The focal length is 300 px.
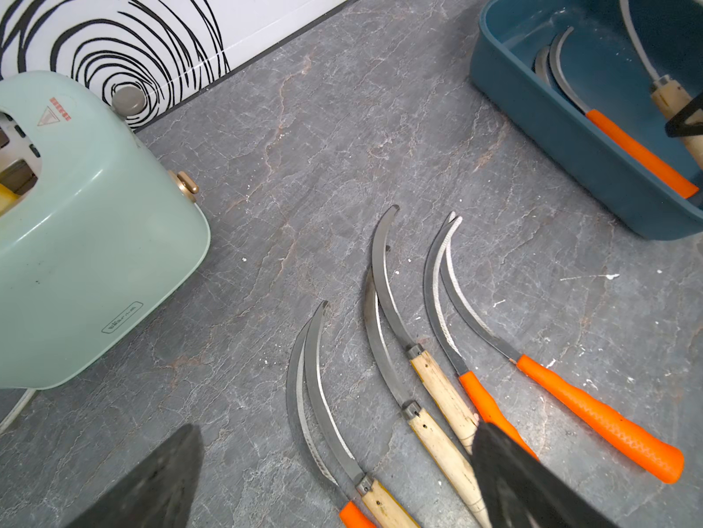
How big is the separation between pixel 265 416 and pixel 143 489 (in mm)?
247

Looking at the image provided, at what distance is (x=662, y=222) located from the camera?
12.76 inches

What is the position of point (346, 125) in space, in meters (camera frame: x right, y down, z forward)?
(-0.009, -0.175, 0.401)

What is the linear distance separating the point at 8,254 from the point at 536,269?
456 millimetres

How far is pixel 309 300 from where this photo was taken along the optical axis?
32.5 cm

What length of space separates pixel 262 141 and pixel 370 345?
0.924 ft

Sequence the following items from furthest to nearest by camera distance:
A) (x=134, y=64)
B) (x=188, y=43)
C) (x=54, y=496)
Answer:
1. (x=188, y=43)
2. (x=134, y=64)
3. (x=54, y=496)

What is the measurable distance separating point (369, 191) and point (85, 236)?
0.279m

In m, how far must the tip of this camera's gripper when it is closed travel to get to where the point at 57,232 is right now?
0.217

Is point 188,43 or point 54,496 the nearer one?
point 54,496

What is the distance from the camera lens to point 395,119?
407 millimetres

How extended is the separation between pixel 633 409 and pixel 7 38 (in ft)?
2.365

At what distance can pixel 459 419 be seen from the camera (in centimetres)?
27.5

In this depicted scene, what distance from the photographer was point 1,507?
0.253 m

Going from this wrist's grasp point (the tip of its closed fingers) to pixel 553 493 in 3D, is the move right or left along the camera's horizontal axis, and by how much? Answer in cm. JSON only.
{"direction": "right", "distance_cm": 4.9}

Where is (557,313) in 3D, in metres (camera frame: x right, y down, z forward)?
(0.222, 0.051, 0.332)

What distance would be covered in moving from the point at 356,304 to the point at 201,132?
0.301 meters

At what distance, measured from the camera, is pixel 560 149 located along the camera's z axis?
0.366 meters

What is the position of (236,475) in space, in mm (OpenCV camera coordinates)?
(-109, 186, 270)

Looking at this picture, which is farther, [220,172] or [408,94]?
[408,94]

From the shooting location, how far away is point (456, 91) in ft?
1.398

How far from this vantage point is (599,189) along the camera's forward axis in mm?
356

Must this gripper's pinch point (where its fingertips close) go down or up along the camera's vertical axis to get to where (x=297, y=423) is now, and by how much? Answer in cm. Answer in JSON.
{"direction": "down", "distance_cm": 9.5}

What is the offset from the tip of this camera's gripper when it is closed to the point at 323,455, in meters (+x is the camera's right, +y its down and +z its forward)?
(-0.022, 0.119, 0.184)

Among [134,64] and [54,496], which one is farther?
[134,64]

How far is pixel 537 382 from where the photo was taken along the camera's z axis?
0.995ft

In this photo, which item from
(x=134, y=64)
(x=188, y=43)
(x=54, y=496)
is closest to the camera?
(x=54, y=496)
